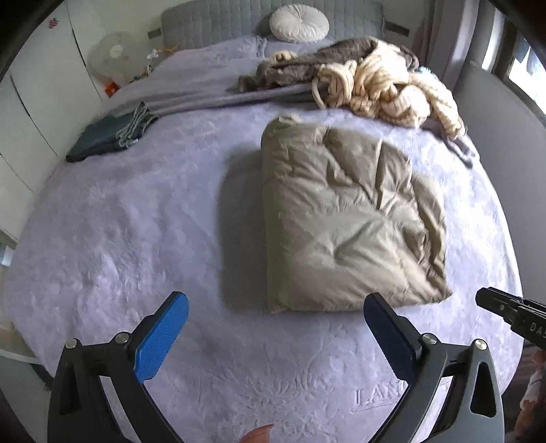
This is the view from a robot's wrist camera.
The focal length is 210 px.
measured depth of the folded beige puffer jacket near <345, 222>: 9.8 inches
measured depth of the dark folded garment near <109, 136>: 19.4 inches
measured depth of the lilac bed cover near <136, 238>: 14.1 inches
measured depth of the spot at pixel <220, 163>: 17.6 inches
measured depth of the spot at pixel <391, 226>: 9.5 inches
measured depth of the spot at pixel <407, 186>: 10.8 inches
